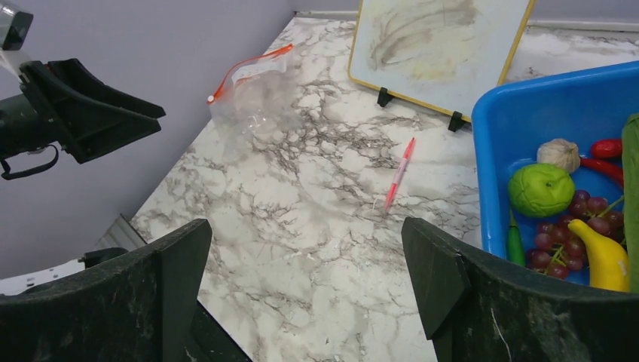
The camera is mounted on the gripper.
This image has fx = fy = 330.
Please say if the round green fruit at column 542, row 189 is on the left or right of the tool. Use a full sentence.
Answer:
Compared with the jaws, the round green fruit at column 542, row 189 is off to the right.
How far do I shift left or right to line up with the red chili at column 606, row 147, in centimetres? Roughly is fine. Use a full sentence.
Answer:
The lateral shift required before the jaws line up with the red chili at column 606, row 147 is 36 centimetres right.
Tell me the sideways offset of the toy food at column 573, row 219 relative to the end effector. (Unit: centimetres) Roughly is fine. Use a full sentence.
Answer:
I need to move sideways to line up with the toy food at column 573, row 219, and the move is 27 centimetres right.
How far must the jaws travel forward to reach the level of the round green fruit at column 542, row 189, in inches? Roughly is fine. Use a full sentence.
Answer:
The axial distance from the jaws to the round green fruit at column 542, row 189 is 6 inches.
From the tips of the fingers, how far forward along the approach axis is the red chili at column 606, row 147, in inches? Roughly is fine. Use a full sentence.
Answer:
The gripper's remaining advance to be level with the red chili at column 606, row 147 is 8 inches.
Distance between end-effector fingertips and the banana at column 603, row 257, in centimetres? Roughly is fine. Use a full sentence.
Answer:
From the end effector fingertips to the banana at column 603, row 257 it is 35 centimetres.
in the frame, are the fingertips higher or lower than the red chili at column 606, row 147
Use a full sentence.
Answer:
In the frame, the fingertips appear lower than the red chili at column 606, row 147.
